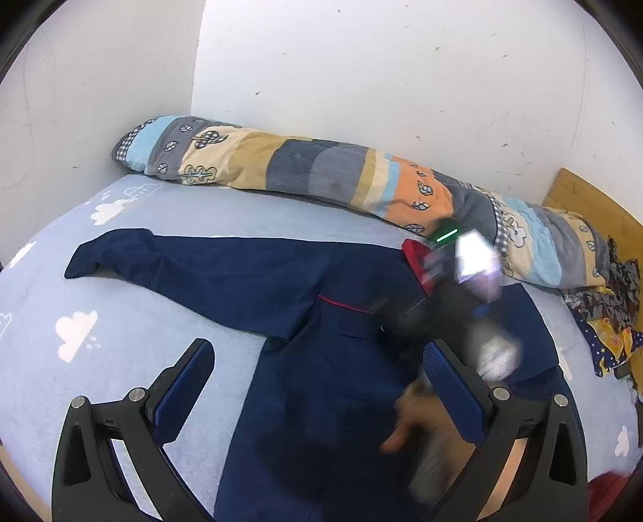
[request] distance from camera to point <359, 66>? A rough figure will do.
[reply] 777 mm.
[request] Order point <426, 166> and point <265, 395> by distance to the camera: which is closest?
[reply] Point <265, 395>.
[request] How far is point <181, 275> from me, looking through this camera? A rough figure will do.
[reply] 331 mm.
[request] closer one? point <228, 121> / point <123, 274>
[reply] Point <123, 274>.
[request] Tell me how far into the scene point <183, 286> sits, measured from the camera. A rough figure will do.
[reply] 322 mm.
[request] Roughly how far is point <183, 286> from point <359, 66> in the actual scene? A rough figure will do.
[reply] 1053 mm.
